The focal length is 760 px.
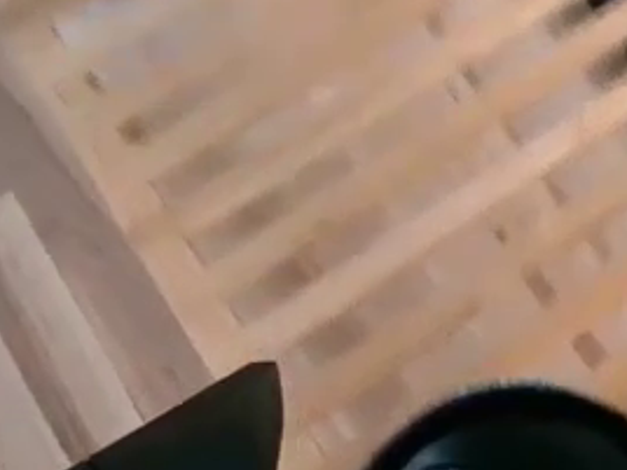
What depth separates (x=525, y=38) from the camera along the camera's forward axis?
29.3cm

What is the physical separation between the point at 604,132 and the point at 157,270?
17.2 centimetres

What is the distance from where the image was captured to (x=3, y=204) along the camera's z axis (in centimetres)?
49.3

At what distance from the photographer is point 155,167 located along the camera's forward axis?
297mm

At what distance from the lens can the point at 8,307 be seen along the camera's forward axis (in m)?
0.473

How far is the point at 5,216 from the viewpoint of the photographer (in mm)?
491

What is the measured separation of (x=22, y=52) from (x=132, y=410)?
8.26 inches

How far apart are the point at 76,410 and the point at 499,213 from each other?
0.934ft

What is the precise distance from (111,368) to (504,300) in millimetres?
266

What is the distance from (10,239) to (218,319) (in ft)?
0.833

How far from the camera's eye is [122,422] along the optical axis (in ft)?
1.457

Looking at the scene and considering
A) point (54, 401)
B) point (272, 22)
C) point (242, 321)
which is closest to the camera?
point (242, 321)

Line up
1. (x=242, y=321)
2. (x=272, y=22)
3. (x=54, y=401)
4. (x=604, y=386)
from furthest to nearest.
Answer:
(x=54, y=401) → (x=272, y=22) → (x=242, y=321) → (x=604, y=386)

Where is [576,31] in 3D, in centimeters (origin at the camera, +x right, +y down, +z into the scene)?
(10.4, -8.0, 28.8)

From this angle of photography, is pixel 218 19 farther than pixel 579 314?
Yes

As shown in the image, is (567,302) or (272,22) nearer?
(567,302)

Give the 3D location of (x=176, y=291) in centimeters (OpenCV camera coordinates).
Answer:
(-4.6, 2.0, 28.2)

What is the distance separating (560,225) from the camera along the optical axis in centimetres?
26.8

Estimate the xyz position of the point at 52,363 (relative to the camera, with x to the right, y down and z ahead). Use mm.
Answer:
(-143, 73, 460)

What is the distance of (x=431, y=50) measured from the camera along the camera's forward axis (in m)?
0.295

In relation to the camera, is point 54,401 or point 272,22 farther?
point 54,401

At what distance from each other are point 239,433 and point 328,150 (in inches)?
8.20

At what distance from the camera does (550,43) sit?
29.1 cm
